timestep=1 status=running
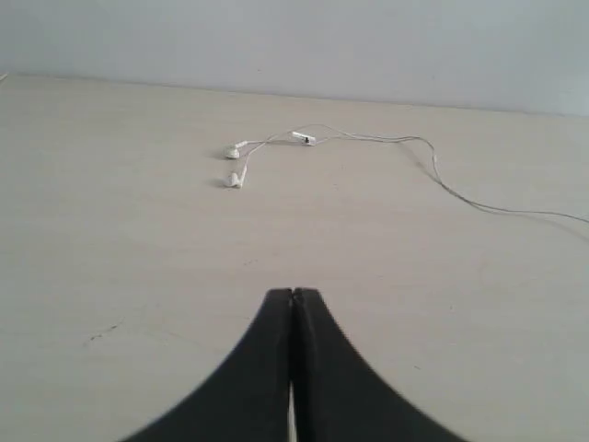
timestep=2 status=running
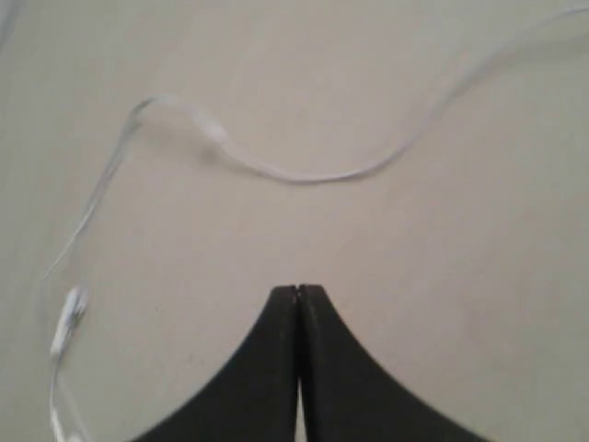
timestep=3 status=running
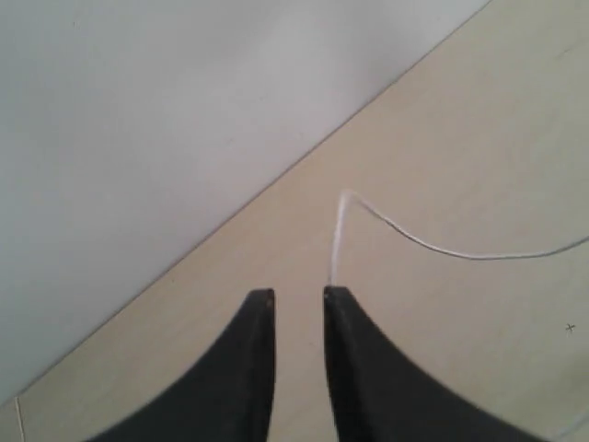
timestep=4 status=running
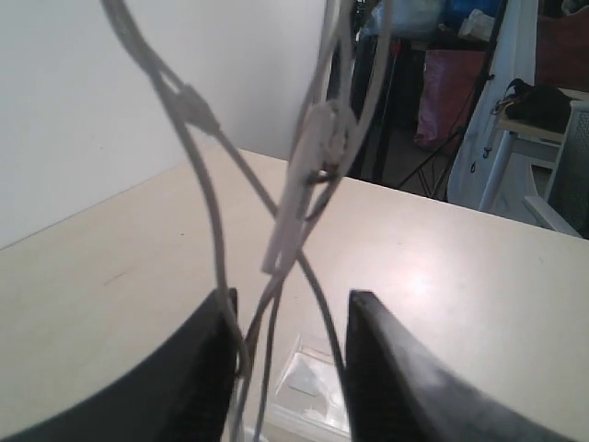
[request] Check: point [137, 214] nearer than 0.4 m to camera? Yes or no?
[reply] No.
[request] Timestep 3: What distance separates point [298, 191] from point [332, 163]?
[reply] 0.064 m.
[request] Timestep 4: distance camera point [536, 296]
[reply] 0.571 m.
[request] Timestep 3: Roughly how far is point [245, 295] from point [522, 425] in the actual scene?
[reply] 0.349 m.
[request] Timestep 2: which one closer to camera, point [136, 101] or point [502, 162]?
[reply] Point [502, 162].
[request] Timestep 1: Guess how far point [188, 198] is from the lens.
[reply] 0.445 m.
